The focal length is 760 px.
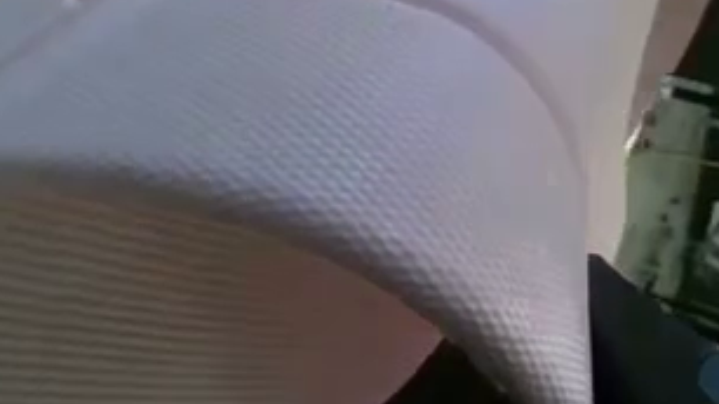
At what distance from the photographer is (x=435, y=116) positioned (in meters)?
0.08

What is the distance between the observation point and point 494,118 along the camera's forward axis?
80 millimetres

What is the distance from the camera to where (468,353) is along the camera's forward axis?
0.07 metres

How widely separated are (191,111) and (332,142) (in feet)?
0.04

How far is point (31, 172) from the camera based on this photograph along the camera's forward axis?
7.4 centimetres

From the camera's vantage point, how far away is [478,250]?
0.231ft

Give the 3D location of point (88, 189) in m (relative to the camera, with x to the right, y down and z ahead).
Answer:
(-0.024, -0.001, 0.073)

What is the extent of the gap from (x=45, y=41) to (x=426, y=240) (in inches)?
1.84

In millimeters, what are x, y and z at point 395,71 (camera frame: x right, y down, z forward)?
(4, -13, 77)

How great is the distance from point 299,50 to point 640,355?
0.04 m

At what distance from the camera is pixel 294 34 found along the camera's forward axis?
80mm

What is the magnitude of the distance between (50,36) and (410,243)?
46 millimetres

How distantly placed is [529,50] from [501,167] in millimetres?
21

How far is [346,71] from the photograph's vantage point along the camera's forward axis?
76 mm

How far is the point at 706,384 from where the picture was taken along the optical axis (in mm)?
65

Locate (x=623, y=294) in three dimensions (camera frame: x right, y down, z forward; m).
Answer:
(0.032, 0.011, 0.088)

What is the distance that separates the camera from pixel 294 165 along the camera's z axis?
0.227ft

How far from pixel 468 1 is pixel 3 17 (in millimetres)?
51
